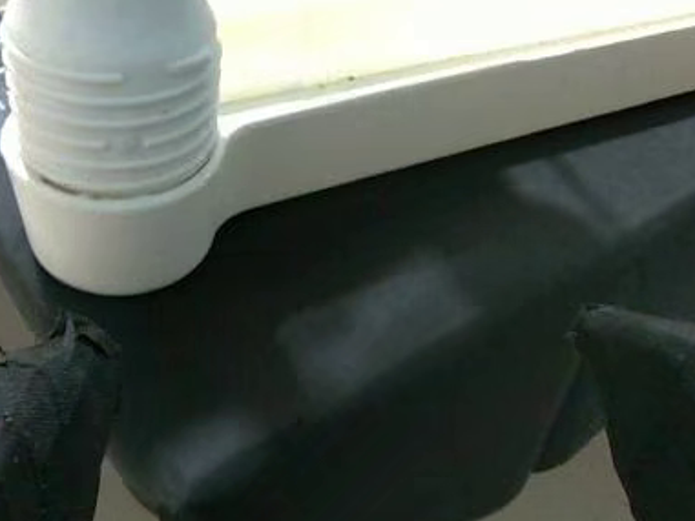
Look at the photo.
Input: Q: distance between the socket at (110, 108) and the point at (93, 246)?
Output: 40 millimetres
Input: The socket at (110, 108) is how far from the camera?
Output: 156 millimetres
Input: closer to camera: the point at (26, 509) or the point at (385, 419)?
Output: The point at (26, 509)
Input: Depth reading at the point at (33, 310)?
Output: 192 millimetres
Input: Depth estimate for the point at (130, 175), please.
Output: 170 millimetres
